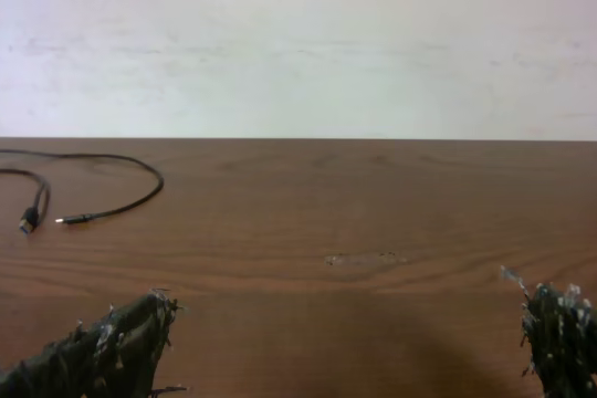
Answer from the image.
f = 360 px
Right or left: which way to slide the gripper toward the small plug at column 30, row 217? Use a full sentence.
Relative to the gripper, the small plug at column 30, row 217 is on the left.

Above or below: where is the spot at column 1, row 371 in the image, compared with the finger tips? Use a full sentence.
The spot at column 1, row 371 appears below the finger tips in the image.

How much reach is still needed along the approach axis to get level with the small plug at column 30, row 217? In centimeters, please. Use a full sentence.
Along where the gripper points, the separation between its tips and the small plug at column 30, row 217 is 27.1 cm.

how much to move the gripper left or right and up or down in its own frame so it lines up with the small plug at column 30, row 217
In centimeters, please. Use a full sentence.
To center the small plug at column 30, row 217 on the tool axis, the gripper moves 33.9 cm to the left and 11.0 cm down.

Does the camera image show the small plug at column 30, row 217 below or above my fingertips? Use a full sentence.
The small plug at column 30, row 217 appears above the fingertips in the camera image.

